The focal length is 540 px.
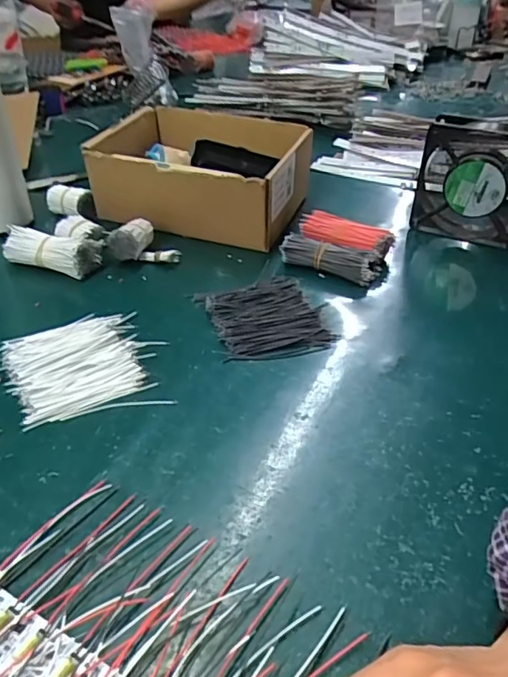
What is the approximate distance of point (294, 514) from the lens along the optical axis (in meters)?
0.327

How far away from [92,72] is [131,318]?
2.951 ft

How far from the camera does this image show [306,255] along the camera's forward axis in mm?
548

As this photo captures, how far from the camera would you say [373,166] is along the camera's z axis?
756 millimetres

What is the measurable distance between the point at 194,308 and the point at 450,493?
0.275m

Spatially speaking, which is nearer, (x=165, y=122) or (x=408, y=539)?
(x=408, y=539)

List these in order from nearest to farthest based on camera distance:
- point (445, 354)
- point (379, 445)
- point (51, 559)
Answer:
point (51, 559), point (379, 445), point (445, 354)

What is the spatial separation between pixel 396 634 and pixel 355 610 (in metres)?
0.022

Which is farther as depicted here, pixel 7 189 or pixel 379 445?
pixel 7 189

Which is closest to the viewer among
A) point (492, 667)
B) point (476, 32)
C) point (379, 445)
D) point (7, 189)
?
point (492, 667)

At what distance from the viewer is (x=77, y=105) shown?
3.507 ft

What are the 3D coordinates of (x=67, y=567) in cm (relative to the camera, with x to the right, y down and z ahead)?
(-10.3, 12.7, 29.7)

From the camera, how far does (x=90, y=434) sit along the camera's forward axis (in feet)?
1.238

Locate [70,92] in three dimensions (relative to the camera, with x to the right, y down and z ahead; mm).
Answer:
(-365, -489, 1066)

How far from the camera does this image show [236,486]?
34.3 cm

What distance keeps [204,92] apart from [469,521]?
3.393 ft

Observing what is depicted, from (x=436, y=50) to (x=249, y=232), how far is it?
129.4cm

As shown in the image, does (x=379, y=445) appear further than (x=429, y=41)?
No

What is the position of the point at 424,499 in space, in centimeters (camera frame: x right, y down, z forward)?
(10.6, 10.0, 33.3)

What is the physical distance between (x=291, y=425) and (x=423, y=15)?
176.2cm

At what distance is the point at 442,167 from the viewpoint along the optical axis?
0.713 metres

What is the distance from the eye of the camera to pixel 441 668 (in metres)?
0.188

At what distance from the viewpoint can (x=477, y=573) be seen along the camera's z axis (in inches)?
11.58
